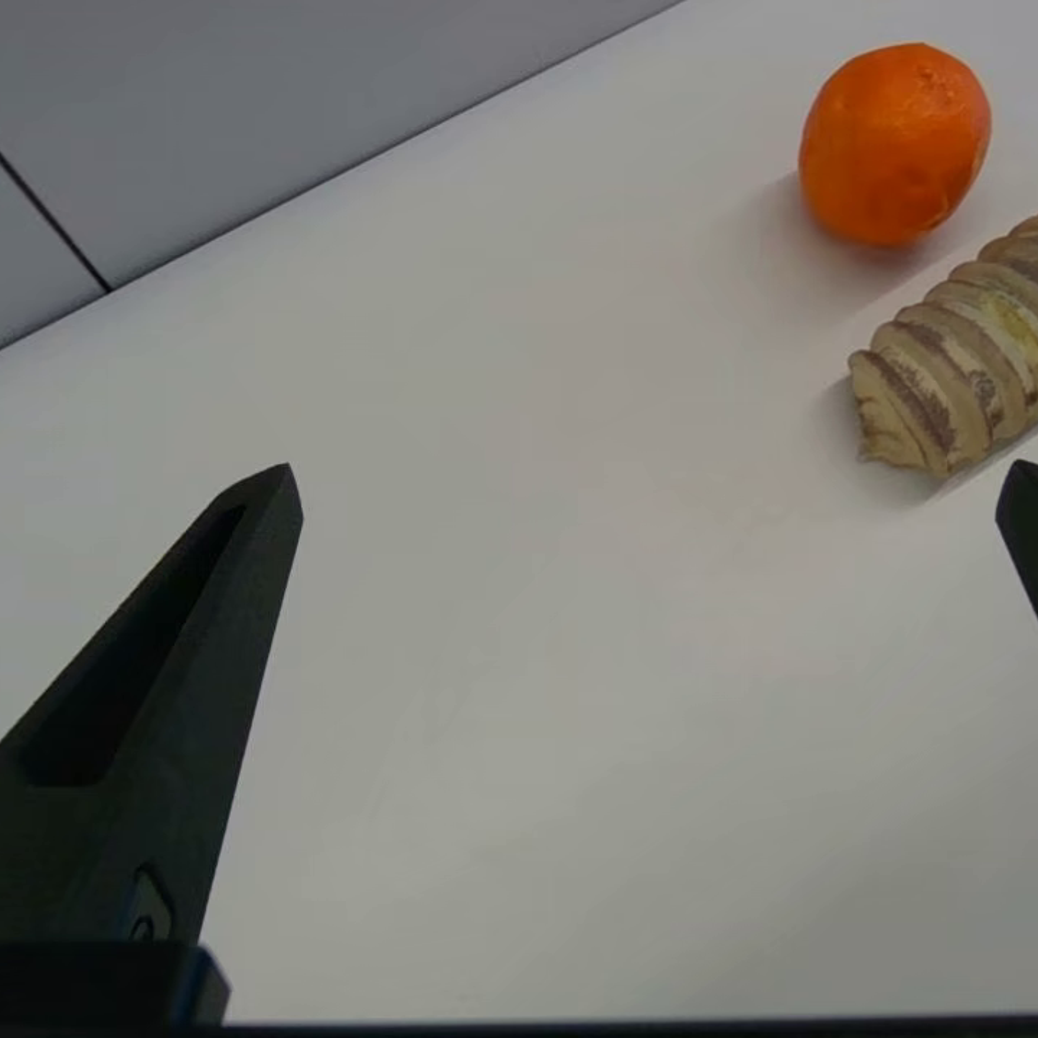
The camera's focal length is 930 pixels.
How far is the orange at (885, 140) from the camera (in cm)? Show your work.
Physical size ≈ 7.1 cm
Edges: (814, 105), (971, 184)
Size in the image = sqrt((971 - 814)^2 + (184 - 105)^2) = 176 px
Distance = focal length * physical size / size in the image = 930 * 7.1 / 176 = 37.5 cm
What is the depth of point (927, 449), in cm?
35.4
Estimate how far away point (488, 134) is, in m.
0.450
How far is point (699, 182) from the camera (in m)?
0.435
